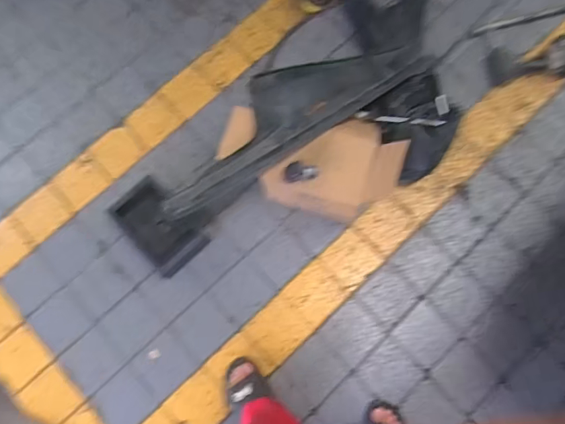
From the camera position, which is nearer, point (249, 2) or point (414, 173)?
point (414, 173)

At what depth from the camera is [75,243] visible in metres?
1.35

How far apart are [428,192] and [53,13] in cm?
142.1

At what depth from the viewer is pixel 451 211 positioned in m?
1.42

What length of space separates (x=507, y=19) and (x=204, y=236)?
1297 millimetres

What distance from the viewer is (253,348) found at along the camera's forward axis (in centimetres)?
131.1

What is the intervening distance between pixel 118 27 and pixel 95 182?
1.810 ft

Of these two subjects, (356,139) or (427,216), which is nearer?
(356,139)

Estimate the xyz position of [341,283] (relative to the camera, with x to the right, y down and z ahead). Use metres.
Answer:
(0.179, 0.216, 1.363)

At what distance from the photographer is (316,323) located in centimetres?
133.2

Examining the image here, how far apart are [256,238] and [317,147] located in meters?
0.34

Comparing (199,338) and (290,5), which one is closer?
(199,338)

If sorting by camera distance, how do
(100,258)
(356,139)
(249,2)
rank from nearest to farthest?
1. (356,139)
2. (100,258)
3. (249,2)

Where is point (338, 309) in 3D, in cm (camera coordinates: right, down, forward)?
(16.9, 29.4, 134.5)

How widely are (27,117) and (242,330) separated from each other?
3.268ft

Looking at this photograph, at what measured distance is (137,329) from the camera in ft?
4.35

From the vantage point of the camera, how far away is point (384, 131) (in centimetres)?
140.0

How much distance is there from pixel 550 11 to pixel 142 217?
1.55 metres

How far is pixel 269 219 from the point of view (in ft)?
4.54

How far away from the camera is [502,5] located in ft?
5.26

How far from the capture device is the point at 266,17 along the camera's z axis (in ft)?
5.22

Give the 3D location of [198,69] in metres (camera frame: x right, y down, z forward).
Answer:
(-0.286, -0.485, 1.526)

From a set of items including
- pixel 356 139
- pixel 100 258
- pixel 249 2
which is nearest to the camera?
pixel 356 139
